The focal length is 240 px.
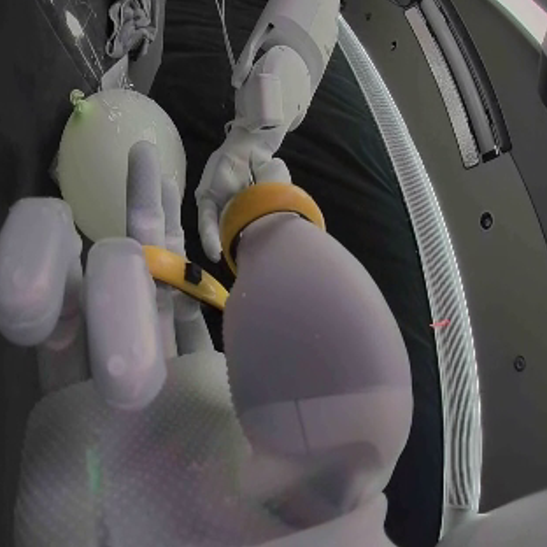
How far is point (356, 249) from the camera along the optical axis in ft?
3.942

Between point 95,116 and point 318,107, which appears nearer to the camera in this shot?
point 95,116

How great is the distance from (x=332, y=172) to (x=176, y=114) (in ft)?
2.823

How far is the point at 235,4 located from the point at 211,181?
2208 mm

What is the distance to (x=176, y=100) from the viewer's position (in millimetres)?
919

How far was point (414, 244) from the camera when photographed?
1492 millimetres

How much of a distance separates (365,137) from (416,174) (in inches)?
16.68

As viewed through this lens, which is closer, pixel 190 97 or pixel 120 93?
pixel 120 93

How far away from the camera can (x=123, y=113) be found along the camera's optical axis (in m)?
0.171

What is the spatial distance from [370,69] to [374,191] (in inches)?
42.87

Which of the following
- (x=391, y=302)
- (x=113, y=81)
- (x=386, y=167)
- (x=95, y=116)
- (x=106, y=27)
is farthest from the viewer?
(x=386, y=167)

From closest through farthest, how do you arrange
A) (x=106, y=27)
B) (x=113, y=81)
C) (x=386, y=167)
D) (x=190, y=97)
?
1. (x=106, y=27)
2. (x=113, y=81)
3. (x=190, y=97)
4. (x=386, y=167)

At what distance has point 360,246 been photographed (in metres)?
1.225

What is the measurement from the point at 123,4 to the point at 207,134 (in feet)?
2.454

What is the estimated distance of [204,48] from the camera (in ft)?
3.713

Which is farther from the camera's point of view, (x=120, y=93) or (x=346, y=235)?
(x=346, y=235)

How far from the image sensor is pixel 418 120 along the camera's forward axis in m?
1.418

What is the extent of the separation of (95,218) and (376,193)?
154.6cm

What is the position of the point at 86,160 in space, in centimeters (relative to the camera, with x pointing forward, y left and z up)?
(16.1, 17.0, 8.3)

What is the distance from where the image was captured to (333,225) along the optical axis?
1.168 metres

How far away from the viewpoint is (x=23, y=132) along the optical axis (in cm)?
11.5

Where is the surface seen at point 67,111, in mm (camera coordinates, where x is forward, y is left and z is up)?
(178, 238, 153)

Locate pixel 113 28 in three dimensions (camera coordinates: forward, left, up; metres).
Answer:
(0.227, 0.236, 0.309)
